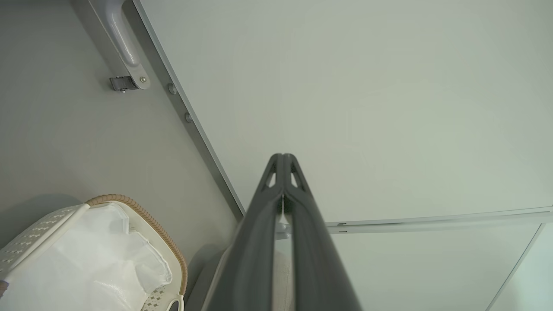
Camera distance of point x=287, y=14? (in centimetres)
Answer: 49.1 centimeters
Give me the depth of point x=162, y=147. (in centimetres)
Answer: 63.1 centimeters
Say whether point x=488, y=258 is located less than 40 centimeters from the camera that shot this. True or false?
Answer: False
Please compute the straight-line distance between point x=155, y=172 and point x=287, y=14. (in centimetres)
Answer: 55.0 centimeters
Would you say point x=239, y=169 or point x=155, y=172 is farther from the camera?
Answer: Point x=239, y=169
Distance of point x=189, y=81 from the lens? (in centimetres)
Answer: 62.2 centimeters
